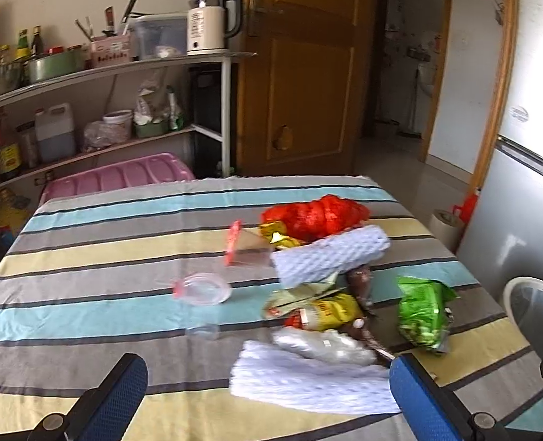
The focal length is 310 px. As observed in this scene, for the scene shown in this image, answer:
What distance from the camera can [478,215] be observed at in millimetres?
754

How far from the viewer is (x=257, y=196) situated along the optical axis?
0.45 m

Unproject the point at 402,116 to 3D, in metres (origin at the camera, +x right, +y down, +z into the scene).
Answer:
(1.570, -1.319, 3.392)

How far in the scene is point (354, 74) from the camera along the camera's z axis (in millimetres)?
1491

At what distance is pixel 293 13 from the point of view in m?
1.12

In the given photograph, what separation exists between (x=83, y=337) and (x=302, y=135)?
4.608ft

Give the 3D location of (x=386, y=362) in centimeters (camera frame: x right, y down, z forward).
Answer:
(8.4, 10.0, 19.4)

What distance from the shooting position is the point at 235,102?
1.22 metres

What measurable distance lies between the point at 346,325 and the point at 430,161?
2.71m

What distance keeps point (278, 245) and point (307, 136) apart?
1.29 metres

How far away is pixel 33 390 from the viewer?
6.24 inches

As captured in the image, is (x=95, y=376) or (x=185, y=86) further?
(x=185, y=86)

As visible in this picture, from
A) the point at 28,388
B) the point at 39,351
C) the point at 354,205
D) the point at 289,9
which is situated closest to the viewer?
the point at 28,388

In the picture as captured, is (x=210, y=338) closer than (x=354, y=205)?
Yes

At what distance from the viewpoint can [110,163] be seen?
1160 millimetres

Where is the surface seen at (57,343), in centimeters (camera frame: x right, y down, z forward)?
(-18.5, 9.7, 20.2)

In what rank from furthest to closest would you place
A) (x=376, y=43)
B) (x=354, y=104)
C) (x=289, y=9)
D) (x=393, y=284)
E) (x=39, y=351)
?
(x=376, y=43) → (x=354, y=104) → (x=289, y=9) → (x=393, y=284) → (x=39, y=351)

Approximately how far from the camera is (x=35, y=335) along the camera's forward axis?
0.670ft

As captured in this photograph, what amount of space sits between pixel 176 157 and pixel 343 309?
1039 mm

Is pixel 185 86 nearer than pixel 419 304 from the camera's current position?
No

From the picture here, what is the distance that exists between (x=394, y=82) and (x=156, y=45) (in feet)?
9.68

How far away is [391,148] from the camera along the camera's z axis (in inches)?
108.54

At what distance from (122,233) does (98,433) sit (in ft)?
1.07
